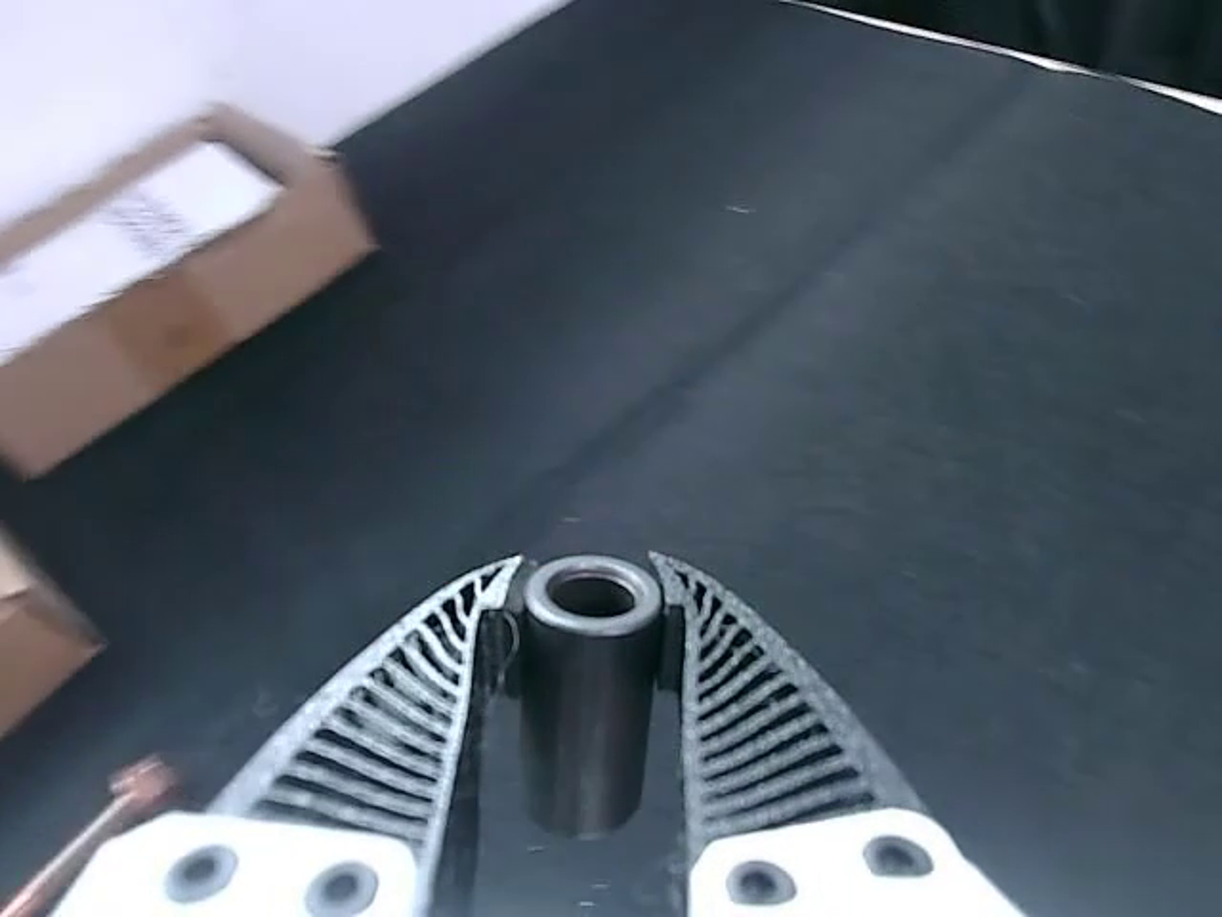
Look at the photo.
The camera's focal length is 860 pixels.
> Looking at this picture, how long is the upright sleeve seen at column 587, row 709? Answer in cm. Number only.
4.2
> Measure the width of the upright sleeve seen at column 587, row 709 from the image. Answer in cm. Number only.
2.0
